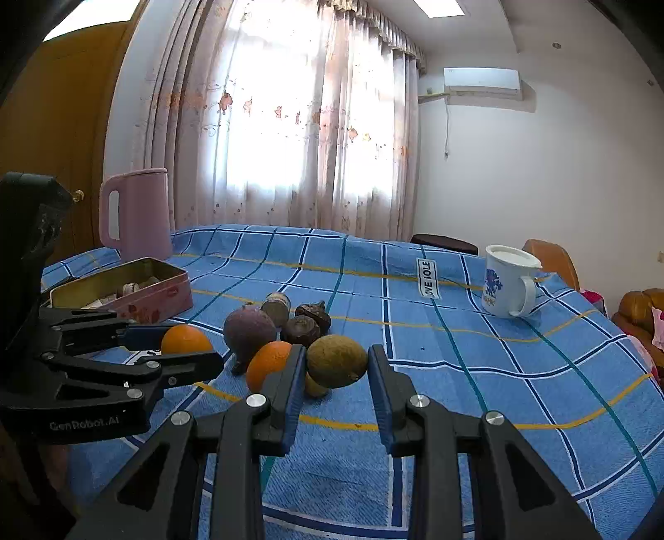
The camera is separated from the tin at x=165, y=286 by 262 millimeters.
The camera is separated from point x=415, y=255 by 457 millimeters.
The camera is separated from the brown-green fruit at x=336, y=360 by 111 millimeters.
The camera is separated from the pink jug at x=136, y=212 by 416 millimeters.
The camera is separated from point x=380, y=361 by 101 millimeters.
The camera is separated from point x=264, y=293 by 361 millimeters.
